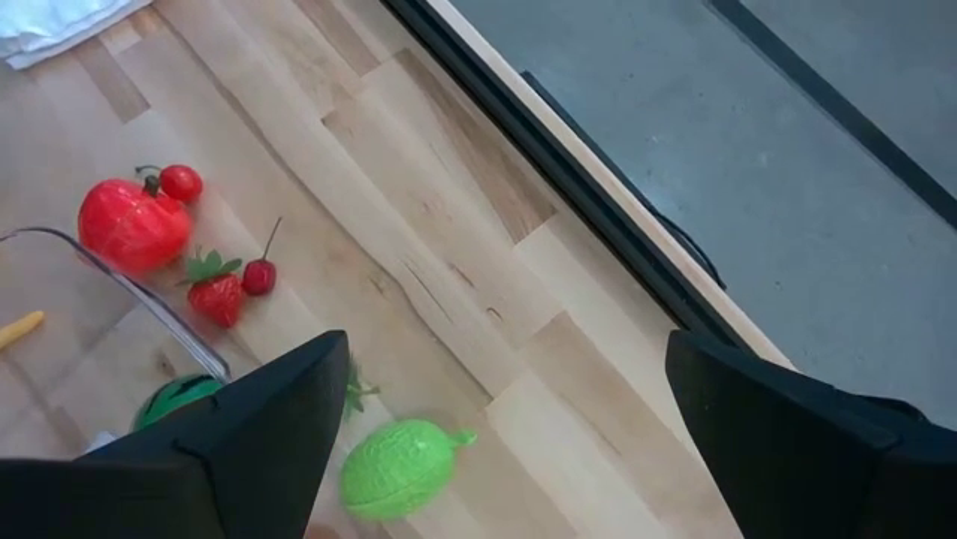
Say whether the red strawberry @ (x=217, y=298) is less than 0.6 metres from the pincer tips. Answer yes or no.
yes
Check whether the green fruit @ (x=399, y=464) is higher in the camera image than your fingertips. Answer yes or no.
No.
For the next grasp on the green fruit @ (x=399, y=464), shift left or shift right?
For the green fruit @ (x=399, y=464), it's left.
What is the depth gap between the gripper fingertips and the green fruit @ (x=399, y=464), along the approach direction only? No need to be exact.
11 centimetres forward.
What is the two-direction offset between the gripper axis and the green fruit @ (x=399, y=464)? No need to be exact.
Aligning the claw with the green fruit @ (x=399, y=464) in the tool frame takes 5 centimetres left and 14 centimetres down.
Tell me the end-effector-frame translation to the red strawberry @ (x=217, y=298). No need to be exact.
Move the gripper 17 centimetres left, 7 centimetres down and 18 centimetres forward.
